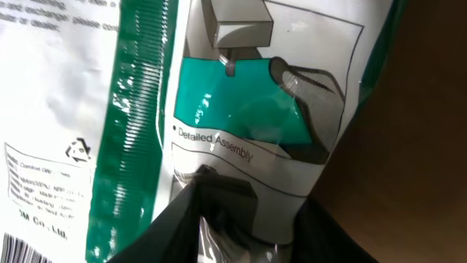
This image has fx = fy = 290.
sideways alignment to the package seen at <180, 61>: 2.1 cm to the left
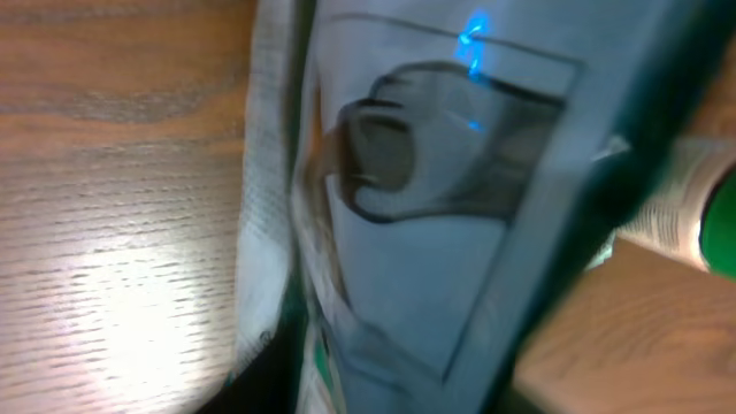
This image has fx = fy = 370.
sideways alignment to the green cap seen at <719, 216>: 16.2 cm to the right
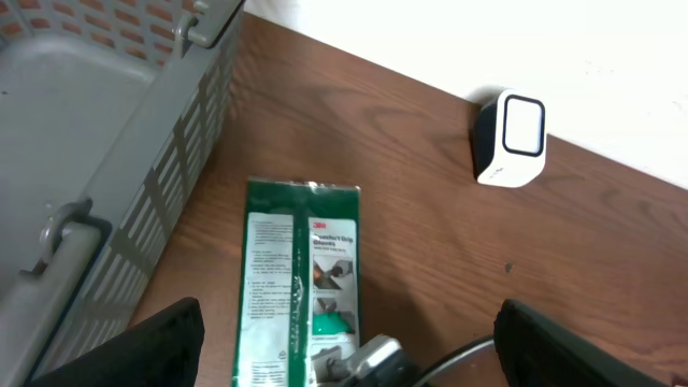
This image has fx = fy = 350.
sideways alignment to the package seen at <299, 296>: 5.5 cm to the left
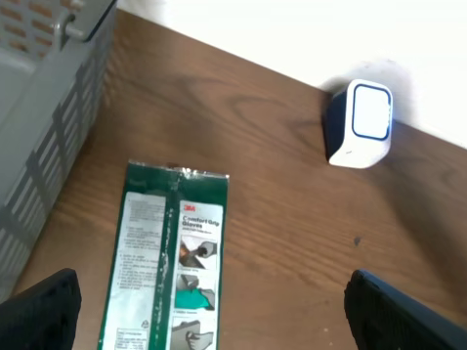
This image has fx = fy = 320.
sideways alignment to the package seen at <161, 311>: 5.9 cm to the left
